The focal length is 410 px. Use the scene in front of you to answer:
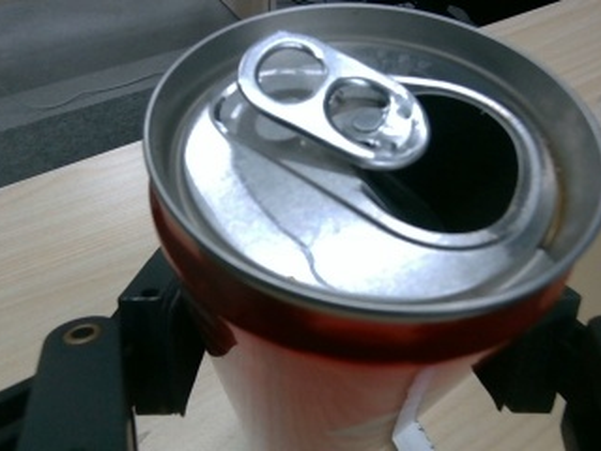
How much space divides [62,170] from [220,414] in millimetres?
213

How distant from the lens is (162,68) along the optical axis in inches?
58.94

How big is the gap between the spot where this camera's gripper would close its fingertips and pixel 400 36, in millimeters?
56

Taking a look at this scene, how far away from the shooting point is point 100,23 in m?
1.689

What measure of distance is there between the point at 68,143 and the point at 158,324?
4.547 feet

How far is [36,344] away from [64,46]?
69.15 inches

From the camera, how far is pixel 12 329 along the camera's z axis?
0.220 metres

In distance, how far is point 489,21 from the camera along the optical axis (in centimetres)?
141.5

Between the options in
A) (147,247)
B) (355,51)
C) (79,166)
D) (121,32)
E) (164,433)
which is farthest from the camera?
(121,32)

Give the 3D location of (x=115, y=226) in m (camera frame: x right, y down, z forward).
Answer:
(-0.120, 0.001, 0.264)

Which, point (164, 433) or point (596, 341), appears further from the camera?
point (164, 433)

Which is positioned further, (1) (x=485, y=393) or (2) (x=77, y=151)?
(2) (x=77, y=151)

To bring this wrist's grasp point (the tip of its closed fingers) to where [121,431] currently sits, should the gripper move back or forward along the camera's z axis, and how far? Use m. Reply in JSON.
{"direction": "back", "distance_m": 0.064}

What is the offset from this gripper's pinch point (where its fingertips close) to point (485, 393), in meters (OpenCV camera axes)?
(0.085, 0.077, 0.091)

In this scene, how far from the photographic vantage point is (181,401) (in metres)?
0.076

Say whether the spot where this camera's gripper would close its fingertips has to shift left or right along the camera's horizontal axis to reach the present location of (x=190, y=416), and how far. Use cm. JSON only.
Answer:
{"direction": "left", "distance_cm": 6.2}

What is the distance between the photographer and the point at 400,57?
3.37 inches

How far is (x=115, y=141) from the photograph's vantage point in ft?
4.116

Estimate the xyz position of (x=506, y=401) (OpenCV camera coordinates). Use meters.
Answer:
(0.039, 0.033, 0.076)

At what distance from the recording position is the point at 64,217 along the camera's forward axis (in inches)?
10.56

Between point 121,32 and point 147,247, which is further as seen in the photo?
point 121,32

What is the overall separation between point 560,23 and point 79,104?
1392 mm

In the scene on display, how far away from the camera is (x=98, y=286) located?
237mm

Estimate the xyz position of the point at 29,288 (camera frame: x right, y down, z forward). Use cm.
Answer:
(-15.9, 3.7, 23.5)

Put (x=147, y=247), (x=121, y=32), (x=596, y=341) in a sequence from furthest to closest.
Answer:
(x=121, y=32), (x=147, y=247), (x=596, y=341)

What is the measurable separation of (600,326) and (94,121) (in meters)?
1.478

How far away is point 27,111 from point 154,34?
1.948ft
